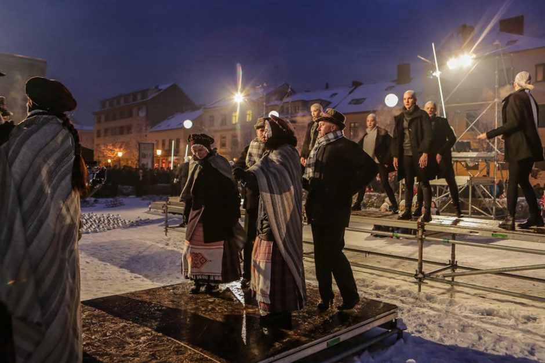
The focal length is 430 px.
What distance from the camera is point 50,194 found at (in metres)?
2.80

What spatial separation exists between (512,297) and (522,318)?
1.24m

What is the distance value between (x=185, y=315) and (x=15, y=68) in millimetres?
9530

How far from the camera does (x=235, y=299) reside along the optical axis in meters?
5.44

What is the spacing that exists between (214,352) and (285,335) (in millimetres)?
758

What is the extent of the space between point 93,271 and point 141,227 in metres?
6.31

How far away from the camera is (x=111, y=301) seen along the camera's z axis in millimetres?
5215

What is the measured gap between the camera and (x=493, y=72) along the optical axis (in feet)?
100

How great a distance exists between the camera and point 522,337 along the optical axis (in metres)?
4.97

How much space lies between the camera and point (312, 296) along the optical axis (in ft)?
18.3

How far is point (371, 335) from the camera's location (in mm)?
5105

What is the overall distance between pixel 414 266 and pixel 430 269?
32cm

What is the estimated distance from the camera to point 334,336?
4.19 metres

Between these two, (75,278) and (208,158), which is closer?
(75,278)

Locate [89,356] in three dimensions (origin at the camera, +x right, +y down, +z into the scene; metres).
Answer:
(-1.51, 1.45, 3.58)

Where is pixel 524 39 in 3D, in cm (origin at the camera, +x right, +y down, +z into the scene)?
(1888, -1066, 3250)

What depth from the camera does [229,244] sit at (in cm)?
563

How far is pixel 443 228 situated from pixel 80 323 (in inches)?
209

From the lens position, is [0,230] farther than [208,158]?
No

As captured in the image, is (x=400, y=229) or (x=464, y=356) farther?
(x=400, y=229)

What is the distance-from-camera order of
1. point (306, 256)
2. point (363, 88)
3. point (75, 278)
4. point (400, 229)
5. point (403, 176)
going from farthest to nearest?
point (363, 88), point (400, 229), point (306, 256), point (403, 176), point (75, 278)

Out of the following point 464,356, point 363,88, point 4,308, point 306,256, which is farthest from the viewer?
point 363,88

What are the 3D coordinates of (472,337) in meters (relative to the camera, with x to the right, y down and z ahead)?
(2.28, 1.78, 4.97)
